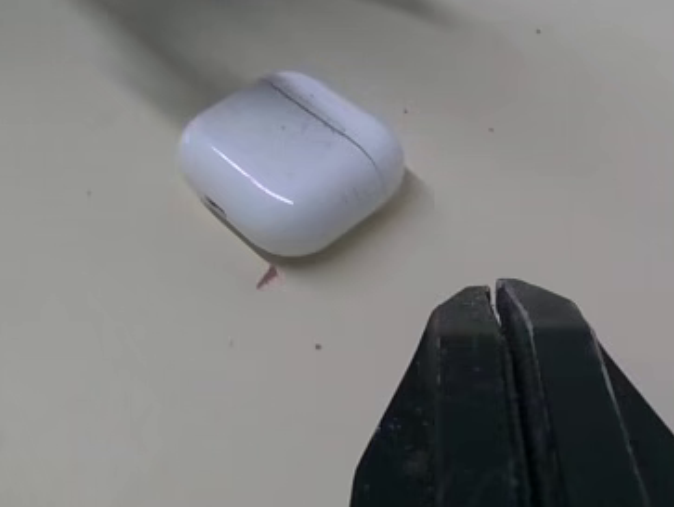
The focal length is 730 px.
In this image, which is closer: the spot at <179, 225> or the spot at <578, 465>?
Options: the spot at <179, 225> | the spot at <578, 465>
the spot at <578, 465>
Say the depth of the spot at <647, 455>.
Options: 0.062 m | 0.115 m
0.062 m
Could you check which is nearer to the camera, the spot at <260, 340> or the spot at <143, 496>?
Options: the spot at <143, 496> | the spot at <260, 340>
the spot at <143, 496>
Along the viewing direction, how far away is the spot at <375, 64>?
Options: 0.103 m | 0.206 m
0.206 m
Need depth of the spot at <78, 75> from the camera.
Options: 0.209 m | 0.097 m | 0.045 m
0.209 m
